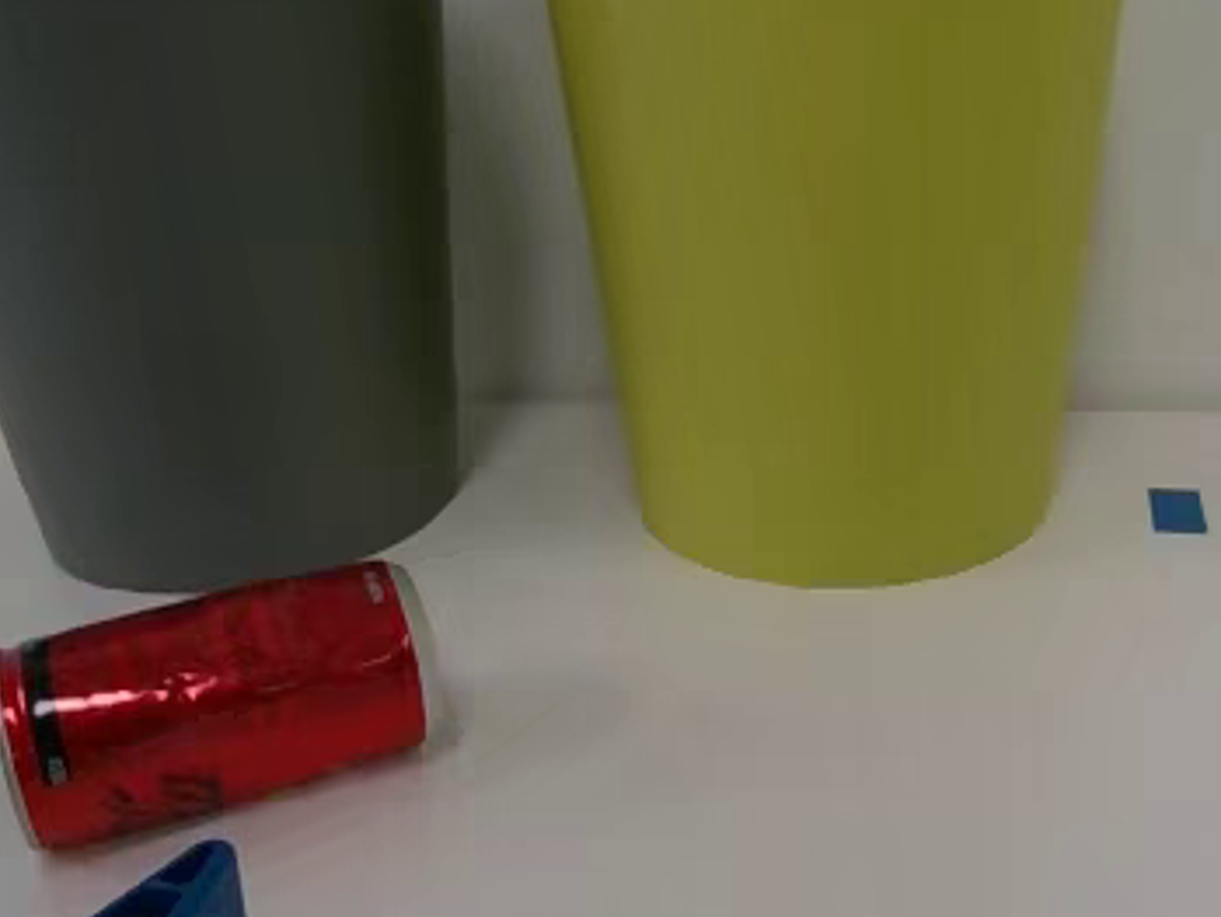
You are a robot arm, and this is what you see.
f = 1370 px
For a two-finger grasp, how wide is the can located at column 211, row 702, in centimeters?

Close to 5.4 cm.

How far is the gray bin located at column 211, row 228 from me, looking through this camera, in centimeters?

42.4 cm from the camera.

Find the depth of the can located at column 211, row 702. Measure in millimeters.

Its depth is about 340 mm.

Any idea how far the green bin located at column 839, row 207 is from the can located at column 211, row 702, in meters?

Roughly 0.219 m in a straight line.

